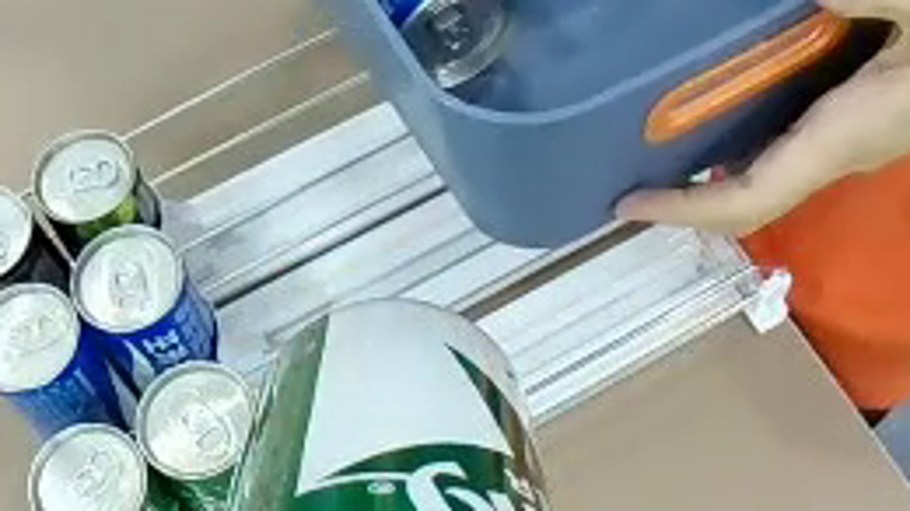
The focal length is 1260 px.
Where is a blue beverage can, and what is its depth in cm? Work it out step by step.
Position in the image: (36, 355)
Edges: (2, 393), (91, 336)
Apparent size = √((91 − 2)² + (393 − 336)²) = 106 px
True size ≈ 4.7 cm
Depth = focal length × true size / apparent size = 1260 × 4.7 / 106 = 55.9 cm
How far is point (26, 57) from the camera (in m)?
0.778
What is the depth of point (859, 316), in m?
0.655
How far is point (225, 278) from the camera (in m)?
0.696
